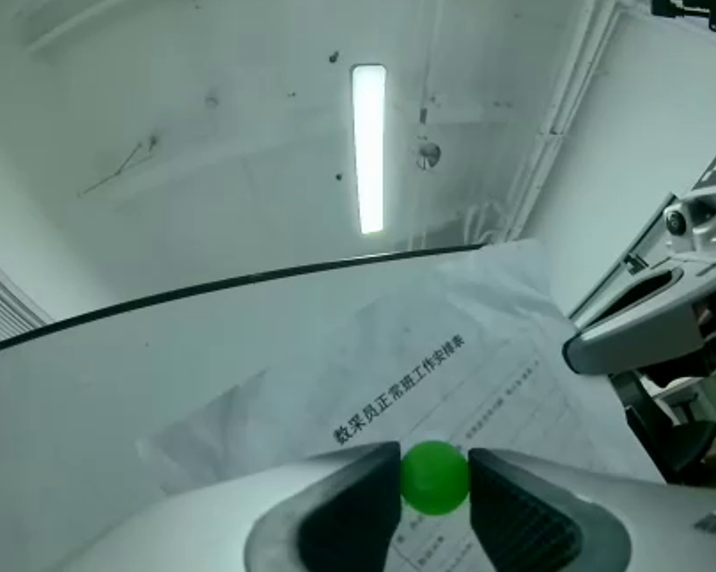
What is the depth value of point (341, 117)?

roughly 205 centimetres

Camera distance of point (335, 192)?

roughly 255 centimetres

Hey, which is nearer the camera, point (376, 87) or point (569, 185)?

point (376, 87)

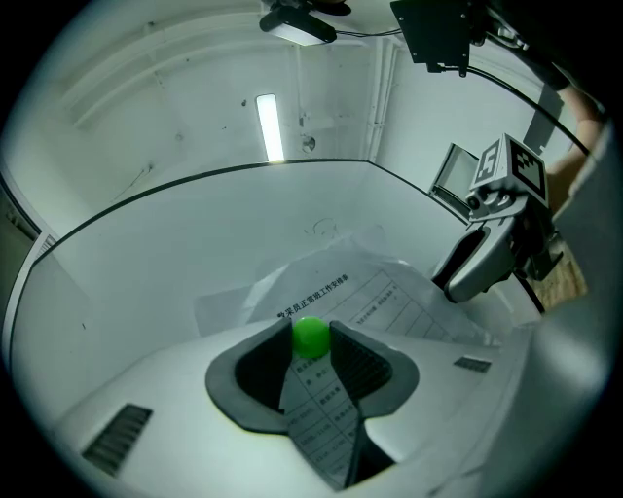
What is the depth value of point (230, 175)?

roughly 26 centimetres

Camera distance of point (415, 132)?

roughly 154 centimetres

Hey, which is nearer the camera, point (387, 194) or point (291, 192)?

point (291, 192)

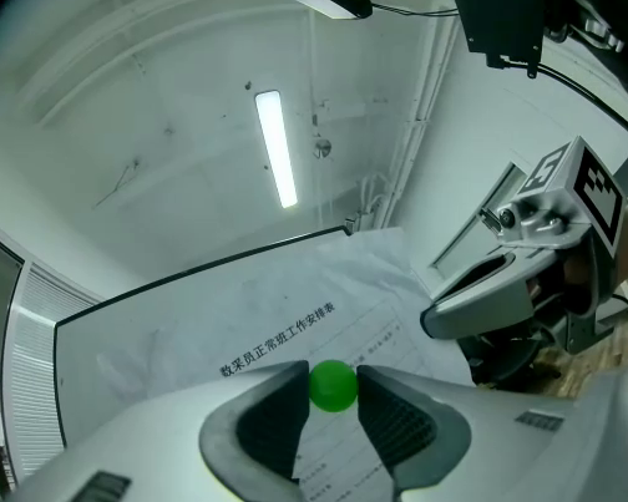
What is the depth value of point (292, 125)?

roughly 200 centimetres

Camera distance of point (465, 259)?

roughly 225 centimetres

Hey, which is nearer the camera, point (251, 214) or point (237, 173)?

point (237, 173)

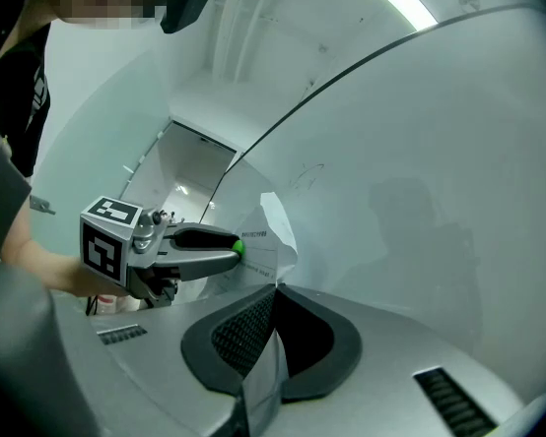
What is the depth value of point (162, 294)?

roughly 16 centimetres

Camera distance of point (322, 233)?

roughly 11 centimetres

Hey, which is nearer the camera, point (348, 174) or point (376, 241)?

point (376, 241)

